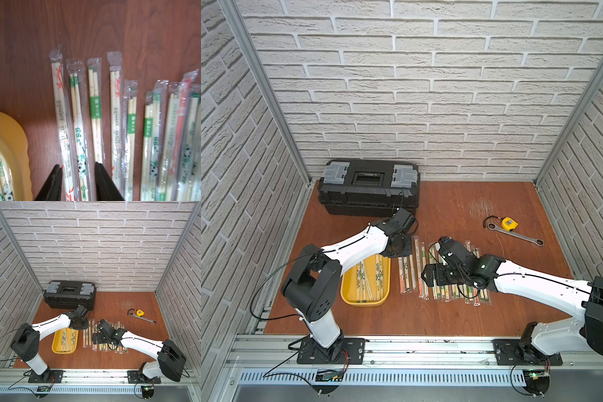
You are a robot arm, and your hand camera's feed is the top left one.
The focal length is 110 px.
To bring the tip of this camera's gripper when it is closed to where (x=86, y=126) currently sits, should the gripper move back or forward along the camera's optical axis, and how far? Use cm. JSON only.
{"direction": "forward", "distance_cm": 5.9}

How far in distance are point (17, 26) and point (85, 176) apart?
0.198 meters

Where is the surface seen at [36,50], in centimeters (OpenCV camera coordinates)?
(-7.3, -5.4, 11.8)

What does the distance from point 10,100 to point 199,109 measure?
272 mm

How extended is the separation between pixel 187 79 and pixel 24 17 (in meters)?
0.231

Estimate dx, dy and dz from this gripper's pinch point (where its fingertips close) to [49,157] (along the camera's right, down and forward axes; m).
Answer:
(-0.050, 0.018, 0.045)

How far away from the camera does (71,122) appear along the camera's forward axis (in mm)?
144

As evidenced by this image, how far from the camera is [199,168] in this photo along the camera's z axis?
8.77 inches

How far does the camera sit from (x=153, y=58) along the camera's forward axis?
0.171m

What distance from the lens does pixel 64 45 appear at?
12.8 centimetres

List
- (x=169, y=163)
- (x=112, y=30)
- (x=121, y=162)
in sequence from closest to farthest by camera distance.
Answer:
(x=112, y=30) → (x=121, y=162) → (x=169, y=163)

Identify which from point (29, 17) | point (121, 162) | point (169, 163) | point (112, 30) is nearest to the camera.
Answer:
point (29, 17)

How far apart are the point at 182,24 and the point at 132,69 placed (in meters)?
0.091

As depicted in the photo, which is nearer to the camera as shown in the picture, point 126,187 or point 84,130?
point 84,130

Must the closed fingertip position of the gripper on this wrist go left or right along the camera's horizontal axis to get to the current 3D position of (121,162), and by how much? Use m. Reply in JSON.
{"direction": "right", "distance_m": 0.047}

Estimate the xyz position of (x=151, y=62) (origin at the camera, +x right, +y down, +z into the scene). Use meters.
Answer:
(0.067, -0.049, 0.171)

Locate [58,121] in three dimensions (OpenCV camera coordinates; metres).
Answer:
(-0.055, 0.026, 0.137)

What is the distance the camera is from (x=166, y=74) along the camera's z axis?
0.593 ft

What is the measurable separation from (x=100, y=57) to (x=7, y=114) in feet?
0.427

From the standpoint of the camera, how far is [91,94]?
146 millimetres

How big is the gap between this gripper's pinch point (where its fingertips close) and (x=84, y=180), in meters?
0.089

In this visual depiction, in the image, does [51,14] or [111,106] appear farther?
[111,106]

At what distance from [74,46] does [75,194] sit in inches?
7.66

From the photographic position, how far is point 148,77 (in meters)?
0.172

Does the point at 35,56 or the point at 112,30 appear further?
the point at 112,30

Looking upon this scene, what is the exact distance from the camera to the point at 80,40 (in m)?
0.134

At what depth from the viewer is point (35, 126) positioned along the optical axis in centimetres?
12.7
